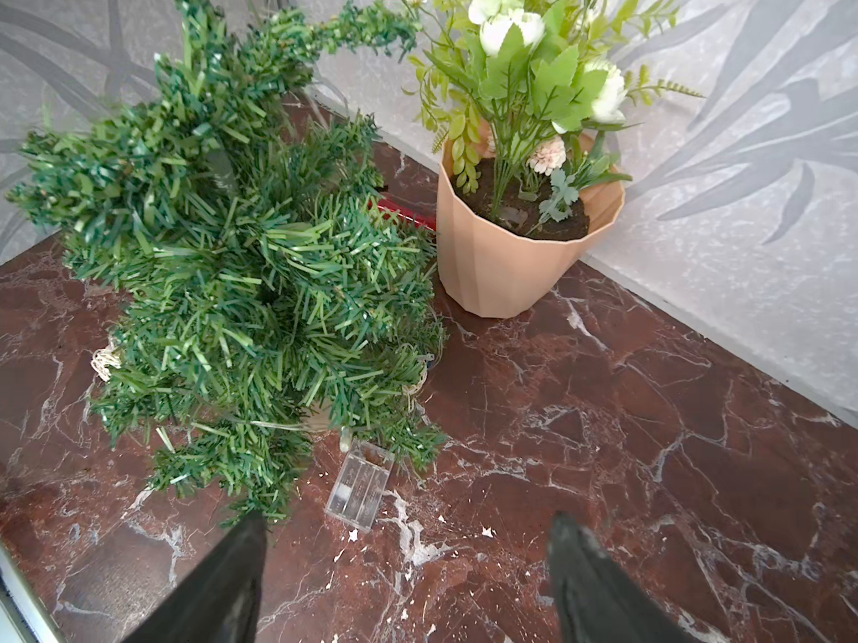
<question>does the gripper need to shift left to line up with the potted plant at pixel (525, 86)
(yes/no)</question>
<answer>no</answer>
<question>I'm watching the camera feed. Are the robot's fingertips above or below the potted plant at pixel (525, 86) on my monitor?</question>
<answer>below</answer>
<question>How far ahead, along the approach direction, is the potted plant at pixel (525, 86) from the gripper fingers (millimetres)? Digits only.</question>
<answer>317</answer>
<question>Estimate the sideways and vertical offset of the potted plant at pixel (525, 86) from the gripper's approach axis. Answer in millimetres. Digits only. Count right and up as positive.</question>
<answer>(104, 109)</answer>
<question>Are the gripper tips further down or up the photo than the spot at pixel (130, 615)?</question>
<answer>up</answer>
